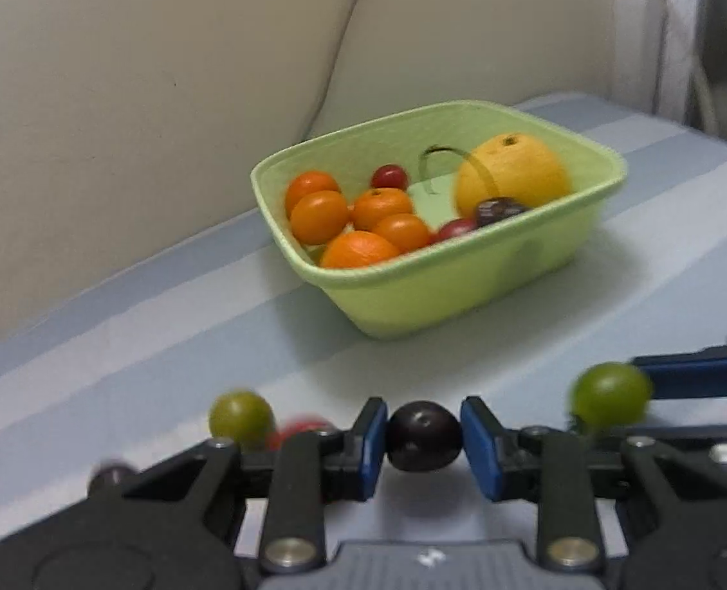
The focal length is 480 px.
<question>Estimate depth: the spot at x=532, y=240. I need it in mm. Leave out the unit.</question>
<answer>194</answer>
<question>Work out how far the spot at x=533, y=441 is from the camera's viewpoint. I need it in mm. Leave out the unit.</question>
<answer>102</answer>
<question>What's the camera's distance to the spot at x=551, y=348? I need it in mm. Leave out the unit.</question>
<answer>195</answer>
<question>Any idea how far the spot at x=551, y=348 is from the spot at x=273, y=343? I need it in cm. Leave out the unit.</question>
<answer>13.1</answer>
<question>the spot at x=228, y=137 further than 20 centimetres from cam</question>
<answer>yes</answer>
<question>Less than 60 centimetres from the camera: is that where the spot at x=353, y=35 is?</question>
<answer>yes</answer>
